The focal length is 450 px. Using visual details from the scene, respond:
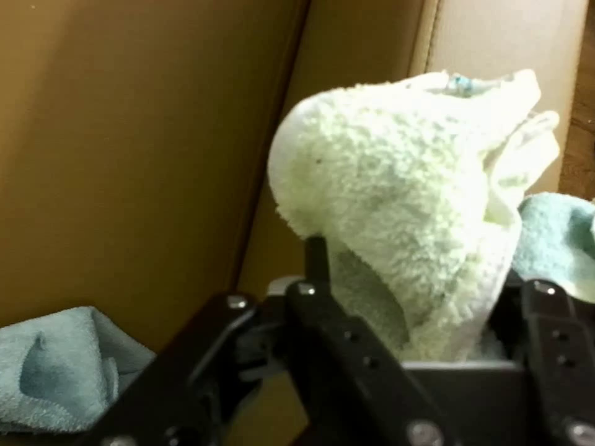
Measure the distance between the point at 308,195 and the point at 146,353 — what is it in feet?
0.996

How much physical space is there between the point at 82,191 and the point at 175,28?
0.529ft

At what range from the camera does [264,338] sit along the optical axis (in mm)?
116

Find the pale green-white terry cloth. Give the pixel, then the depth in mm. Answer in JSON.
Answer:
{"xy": [398, 166], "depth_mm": 128}

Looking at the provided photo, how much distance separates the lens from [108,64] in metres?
0.386

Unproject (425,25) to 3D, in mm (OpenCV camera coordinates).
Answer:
(57, -88, 200)

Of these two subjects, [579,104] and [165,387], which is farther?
[579,104]

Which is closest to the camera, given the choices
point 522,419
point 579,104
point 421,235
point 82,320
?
point 522,419

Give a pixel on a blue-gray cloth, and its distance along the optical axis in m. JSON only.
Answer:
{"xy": [33, 371], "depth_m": 0.330}

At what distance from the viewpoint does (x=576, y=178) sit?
1186mm

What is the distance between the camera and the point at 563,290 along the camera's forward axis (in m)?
0.118

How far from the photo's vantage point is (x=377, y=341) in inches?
3.63

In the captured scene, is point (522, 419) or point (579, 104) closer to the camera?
point (522, 419)

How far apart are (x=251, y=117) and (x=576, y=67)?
266mm

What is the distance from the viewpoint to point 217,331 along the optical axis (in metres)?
0.106

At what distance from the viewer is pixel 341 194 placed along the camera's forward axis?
13.6 cm

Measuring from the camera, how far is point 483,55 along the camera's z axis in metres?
0.204

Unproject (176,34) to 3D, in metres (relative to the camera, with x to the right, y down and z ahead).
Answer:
(-0.105, -0.165, 0.401)

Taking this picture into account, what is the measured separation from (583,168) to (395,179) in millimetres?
1302
